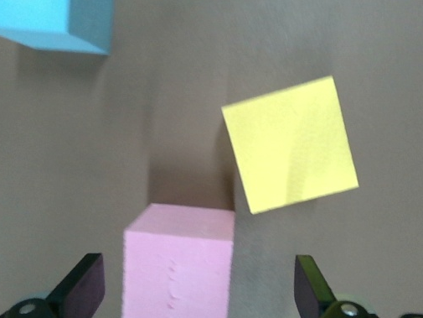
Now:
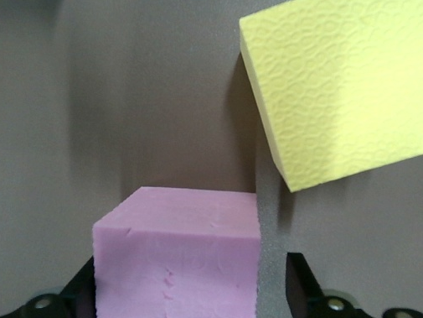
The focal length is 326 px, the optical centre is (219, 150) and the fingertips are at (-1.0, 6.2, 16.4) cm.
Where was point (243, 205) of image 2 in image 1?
[224, 220]
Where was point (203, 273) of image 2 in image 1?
[195, 264]
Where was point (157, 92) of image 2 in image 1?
[167, 137]
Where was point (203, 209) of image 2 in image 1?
[196, 222]
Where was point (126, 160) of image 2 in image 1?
[142, 183]
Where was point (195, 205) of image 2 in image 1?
[191, 219]
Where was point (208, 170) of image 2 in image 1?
[201, 193]
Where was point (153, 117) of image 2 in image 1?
[163, 154]
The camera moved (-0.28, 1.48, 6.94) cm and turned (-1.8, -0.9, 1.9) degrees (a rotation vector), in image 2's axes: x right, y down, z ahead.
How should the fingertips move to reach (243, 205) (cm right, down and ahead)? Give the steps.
Same point in image 1: (224, 220)
Lens distortion: small
Corrected for the turn = (224, 220) rotated by (1.8, 0.9, -1.9) degrees = (231, 209)
Parallax in x = 231 - 243 = -12 px
Pixels from centre = 231 - 219 = 12 px
Depth = (focal length · move right - pixels from centre · move ahead) / parallax = (326 · (-0.28) - 12 · 6.94) / (-12) = (-91.28 - 83.28) / (-12) = -174.56 / (-12) = 14.5 cm
Right of the camera = (x - centre x) · depth / focal length = (243 - 219) · 14.5 / 326 = 1.1 cm
Down from the camera = (y - centre y) · depth / focal length = (205 - 150) · 14.5 / 326 = 2.4 cm
Offset = (right, down, depth) - fingertips = (1.1, 2.4, 14.5) - (-1.0, 6.2, 16.4) = (2.1, -3.8, -1.9) cm
Would the fingertips close on that exact spot? no
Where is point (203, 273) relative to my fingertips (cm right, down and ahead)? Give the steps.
Same point in image 1: (195, 264)
Lens distortion: small
Corrected for the turn = (195, 264) rotated by (1.8, 0.9, -1.9) degrees = (204, 253)
Parallax in y = 253 - 273 = -20 px
Pixels from centre = 253 - 150 = 103 px
Depth = (focal length · move down - pixels from centre · move ahead) / parallax = (326 · 1.48 - 103 · 6.94) / (-20) = (482.48 - 714.82) / (-20) = -232.34 / (-20) = 11.6 cm
Right of the camera = (x - centre x) · depth / focal length = (203 - 219) · 11.6 / 326 = -0.6 cm
Down from the camera = (y - centre y) · depth / focal length = (273 - 150) · 11.6 / 326 = 4.4 cm
Offset = (right, down, depth) - fingertips = (-0.6, 4.4, 11.6) - (-1.0, 6.2, 16.4) = (0.4, -1.8, -4.8) cm
Would the fingertips close on that exact spot? no
